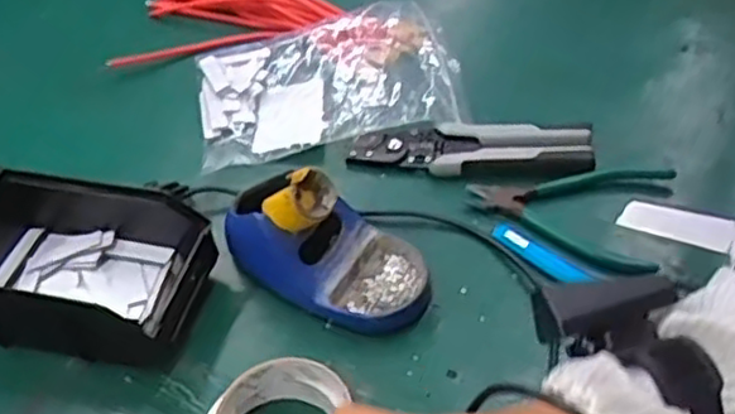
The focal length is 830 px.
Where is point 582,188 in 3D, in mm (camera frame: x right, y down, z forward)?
(165, -14, 635)

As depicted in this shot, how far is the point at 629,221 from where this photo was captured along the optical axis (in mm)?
612

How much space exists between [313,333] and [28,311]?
18.6 centimetres

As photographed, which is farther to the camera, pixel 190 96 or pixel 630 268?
pixel 190 96

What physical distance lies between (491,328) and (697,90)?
30.5 cm

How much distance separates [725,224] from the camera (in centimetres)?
60.2

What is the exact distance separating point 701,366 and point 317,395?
23.9 centimetres

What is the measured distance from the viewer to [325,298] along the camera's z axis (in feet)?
1.858

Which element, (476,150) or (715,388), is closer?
(715,388)

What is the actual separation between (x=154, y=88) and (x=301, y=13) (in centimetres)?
15.8

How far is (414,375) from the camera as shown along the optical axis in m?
0.541

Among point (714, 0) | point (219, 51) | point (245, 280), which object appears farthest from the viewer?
point (714, 0)

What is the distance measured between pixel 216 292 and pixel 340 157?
0.150 m

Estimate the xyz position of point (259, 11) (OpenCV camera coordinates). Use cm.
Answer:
(-10.4, -18.8, 80.5)

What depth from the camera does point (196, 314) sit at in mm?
601

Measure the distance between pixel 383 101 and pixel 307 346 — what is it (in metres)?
0.229

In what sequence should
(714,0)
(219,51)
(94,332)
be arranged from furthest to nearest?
(714,0) → (219,51) → (94,332)

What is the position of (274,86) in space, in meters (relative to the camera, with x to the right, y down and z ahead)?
(-0.081, -0.106, 0.730)

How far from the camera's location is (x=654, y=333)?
1.397ft

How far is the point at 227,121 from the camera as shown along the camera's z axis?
70.8 centimetres

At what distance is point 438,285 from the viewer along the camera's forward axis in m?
0.585

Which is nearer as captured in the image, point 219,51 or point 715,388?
point 715,388

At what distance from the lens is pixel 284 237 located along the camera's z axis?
56.3 centimetres
